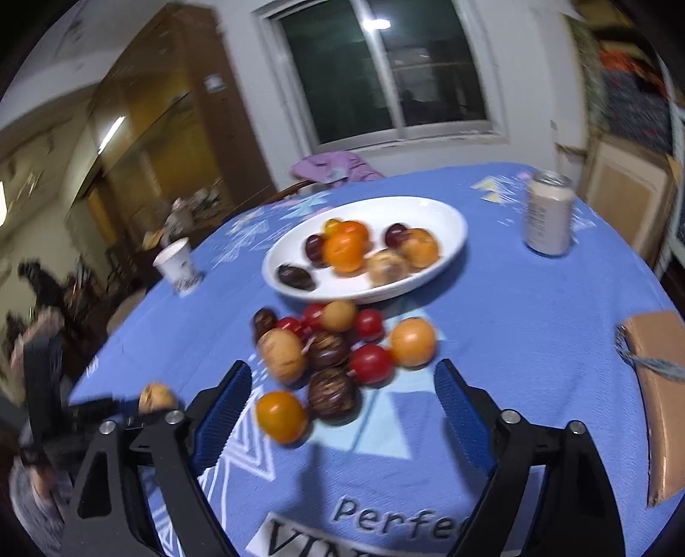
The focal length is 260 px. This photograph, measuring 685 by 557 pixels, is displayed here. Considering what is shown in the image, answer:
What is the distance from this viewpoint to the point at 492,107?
38.49 inches

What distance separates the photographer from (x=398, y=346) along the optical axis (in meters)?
0.187

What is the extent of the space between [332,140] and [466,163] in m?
0.795

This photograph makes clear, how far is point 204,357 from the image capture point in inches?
10.59

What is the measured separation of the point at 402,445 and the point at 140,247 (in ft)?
6.581

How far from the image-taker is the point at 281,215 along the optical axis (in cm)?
59.5

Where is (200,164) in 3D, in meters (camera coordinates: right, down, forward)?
(-0.758, -0.674, 1.119)

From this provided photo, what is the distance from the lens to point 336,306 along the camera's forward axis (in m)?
0.220

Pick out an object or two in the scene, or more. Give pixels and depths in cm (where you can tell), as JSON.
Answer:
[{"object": "drink can", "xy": [547, 218], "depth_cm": 21.6}, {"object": "dish", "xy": [445, 239]}, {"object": "tan pouch", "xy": [661, 393]}]

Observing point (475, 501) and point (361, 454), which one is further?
point (361, 454)

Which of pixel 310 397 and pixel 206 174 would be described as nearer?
pixel 310 397

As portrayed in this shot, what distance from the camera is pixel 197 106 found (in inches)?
34.38

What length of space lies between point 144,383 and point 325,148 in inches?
61.50

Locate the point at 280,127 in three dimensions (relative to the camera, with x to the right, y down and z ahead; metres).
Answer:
(-0.368, -0.955, 1.277)

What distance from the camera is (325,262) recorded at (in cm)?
32.6

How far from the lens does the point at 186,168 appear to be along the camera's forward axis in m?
1.178

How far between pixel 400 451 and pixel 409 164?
1405 millimetres

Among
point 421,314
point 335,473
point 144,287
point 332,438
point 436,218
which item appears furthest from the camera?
point 144,287
